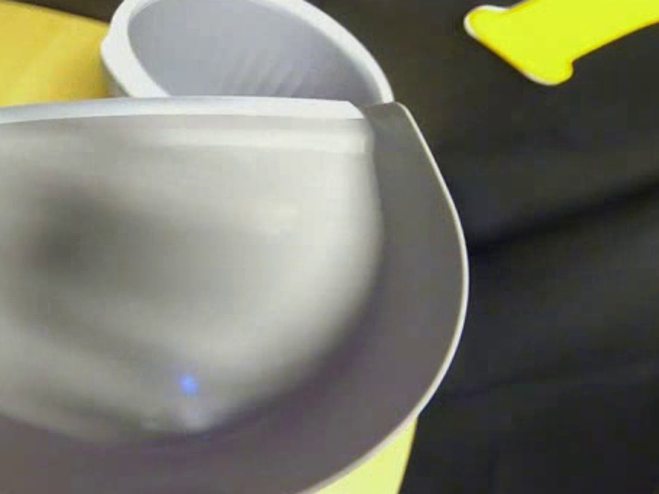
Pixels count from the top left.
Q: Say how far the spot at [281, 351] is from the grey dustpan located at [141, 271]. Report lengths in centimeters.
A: roughly 5.9 cm
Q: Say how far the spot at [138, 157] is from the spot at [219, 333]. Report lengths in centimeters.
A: roughly 7.8 cm
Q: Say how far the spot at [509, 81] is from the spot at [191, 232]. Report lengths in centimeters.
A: roughly 44.6 cm
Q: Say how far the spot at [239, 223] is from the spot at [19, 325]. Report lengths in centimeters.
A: roughly 9.0 cm
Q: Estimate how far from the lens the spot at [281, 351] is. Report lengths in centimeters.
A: roughly 15.8 cm
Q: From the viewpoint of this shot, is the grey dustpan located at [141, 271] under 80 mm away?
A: no
